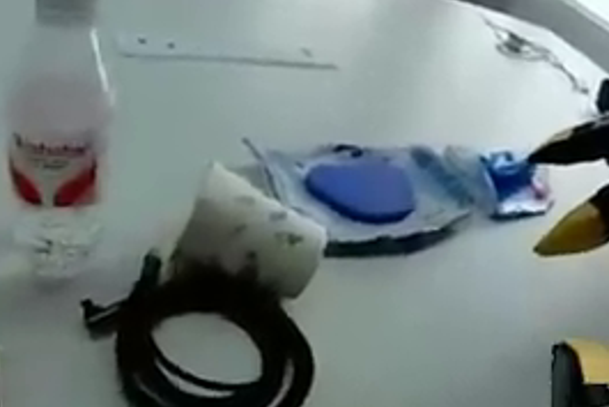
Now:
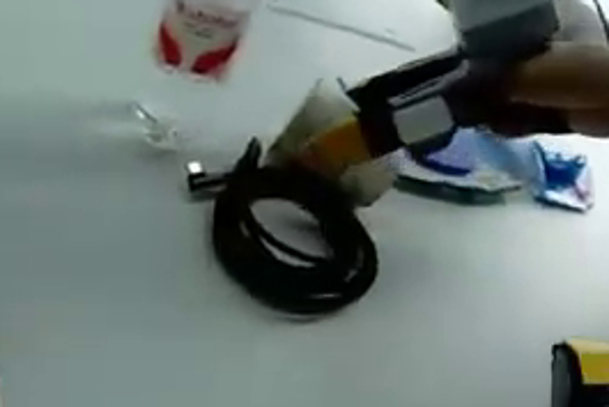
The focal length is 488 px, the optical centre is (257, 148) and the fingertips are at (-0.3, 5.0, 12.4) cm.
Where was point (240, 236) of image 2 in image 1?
[154, 374]
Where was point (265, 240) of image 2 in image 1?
[179, 376]
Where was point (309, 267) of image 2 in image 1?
[232, 396]
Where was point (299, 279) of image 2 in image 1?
out of view
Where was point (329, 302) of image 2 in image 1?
out of view
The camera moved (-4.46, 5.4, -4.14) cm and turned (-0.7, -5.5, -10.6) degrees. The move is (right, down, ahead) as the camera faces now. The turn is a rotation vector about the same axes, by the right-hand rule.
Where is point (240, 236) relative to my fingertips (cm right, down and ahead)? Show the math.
Same point in image 1: (154, 374)
Lens distortion: too large to triangulate
Estimated depth: about 27.5 cm
Right of the camera = (x - centre x) * depth / focal length = (240 - 257) * 27.5 / 488 = -1.0 cm
Down from the camera = (y - centre y) * depth / focal length = (236 - 148) * 27.5 / 488 = 5.0 cm
Offset = (right, down, depth) - fingertips = (-1.0, 5.0, 27.5) - (-0.3, 5.0, 12.4) = (-0.7, 0.0, 15.1) cm
Would closing now pinch that exact spot? no
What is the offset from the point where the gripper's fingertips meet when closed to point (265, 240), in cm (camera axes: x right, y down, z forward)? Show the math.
Same point in image 1: (179, 376)
Lens distortion: too large to triangulate
Estimated depth: about 28.0 cm
Right of the camera = (x - centre x) * depth / focal length = (265 - 257) * 28.0 / 488 = 0.5 cm
Down from the camera = (y - centre y) * depth / focal length = (240 - 148) * 28.0 / 488 = 5.3 cm
Offset = (right, down, depth) - fingertips = (0.5, 5.3, 28.0) - (-0.3, 5.0, 12.4) = (0.8, 0.3, 15.6) cm
Would closing now pinch that exact spot? no
